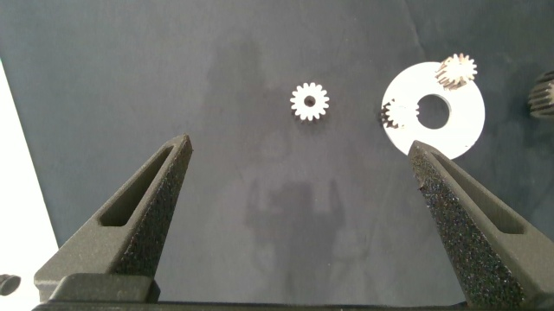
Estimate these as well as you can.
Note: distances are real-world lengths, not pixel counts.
The segment joining point (427,111) and point (495,98) has a length of 10 cm.
In this image, the depth of point (361,96) is roughly 40 cm.
As the crow flies, point (28,67) to point (361,96) is 48 cm.
The straight-line distance between point (195,242) and point (412,238) is 30 cm.
The camera depth at point (495,98) is 40 cm.
The range from the camera to point (412,238) is 39 cm.
Point (205,132) appears at a camera distance of 40 cm.
